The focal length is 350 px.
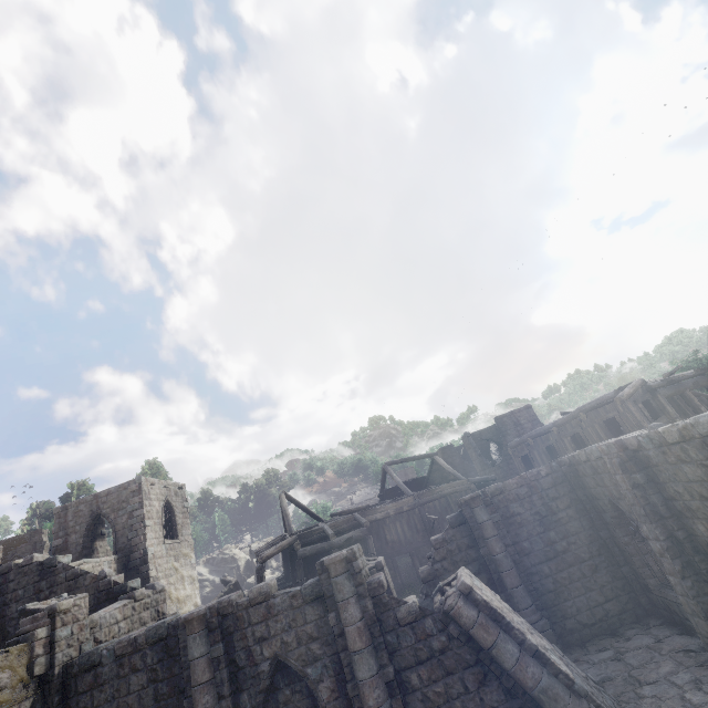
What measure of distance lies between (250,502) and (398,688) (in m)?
58.4

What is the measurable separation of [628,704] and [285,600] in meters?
9.72

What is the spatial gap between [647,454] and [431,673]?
28.4 feet

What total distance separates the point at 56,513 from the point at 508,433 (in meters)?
36.7

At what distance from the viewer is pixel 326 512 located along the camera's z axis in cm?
5256

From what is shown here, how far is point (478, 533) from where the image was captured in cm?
1498

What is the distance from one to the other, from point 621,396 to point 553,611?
10.2 m

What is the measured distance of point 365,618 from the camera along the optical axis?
1023cm

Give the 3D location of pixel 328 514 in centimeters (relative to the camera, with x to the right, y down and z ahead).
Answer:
(-385, 2383, 5241)

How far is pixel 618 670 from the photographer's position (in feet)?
35.8

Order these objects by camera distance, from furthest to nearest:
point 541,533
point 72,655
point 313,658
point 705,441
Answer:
point 541,533, point 72,655, point 313,658, point 705,441

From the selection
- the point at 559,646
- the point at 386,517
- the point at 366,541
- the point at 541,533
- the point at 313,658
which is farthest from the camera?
the point at 386,517

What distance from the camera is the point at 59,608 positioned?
1168 centimetres

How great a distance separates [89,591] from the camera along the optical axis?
16562 mm

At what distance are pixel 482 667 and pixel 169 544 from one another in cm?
2306

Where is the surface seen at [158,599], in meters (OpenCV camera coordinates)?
(-8.95, 11.24, 16.23)

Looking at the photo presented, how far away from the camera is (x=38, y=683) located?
1069 centimetres

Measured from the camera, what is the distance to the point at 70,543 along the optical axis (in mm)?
22984

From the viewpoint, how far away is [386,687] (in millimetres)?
9562

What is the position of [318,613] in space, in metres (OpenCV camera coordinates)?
(-1.08, 7.82, 10.67)

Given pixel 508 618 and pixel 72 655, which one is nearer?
pixel 508 618

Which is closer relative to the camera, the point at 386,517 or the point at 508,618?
the point at 508,618
